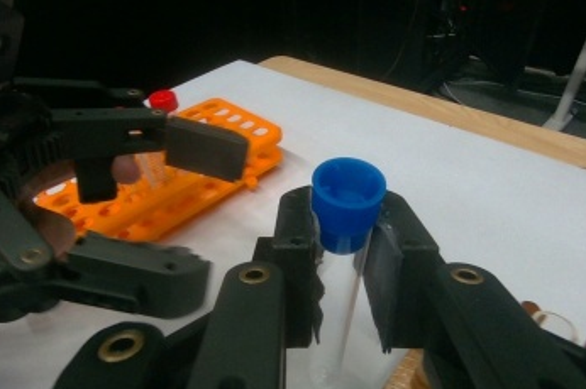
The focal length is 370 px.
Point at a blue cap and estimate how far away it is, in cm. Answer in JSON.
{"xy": [348, 200], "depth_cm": 7.4}
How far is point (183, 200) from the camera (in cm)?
33.5
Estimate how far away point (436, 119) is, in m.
0.498
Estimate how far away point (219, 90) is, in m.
0.568
